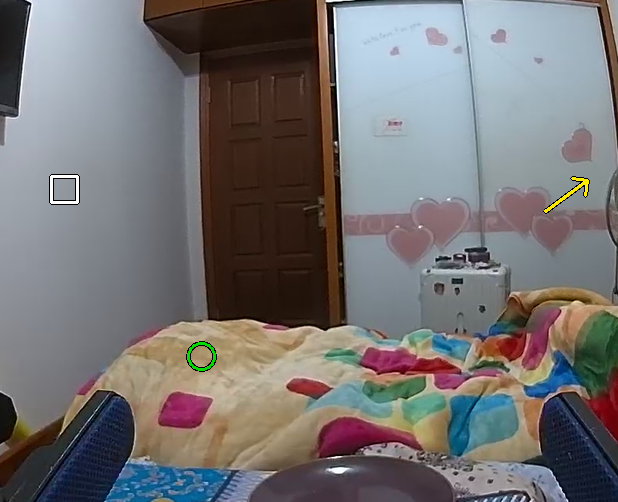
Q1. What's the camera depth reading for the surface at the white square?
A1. 1.81 m

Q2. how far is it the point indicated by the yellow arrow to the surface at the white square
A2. 2.40 m

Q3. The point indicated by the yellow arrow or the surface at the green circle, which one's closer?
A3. the surface at the green circle

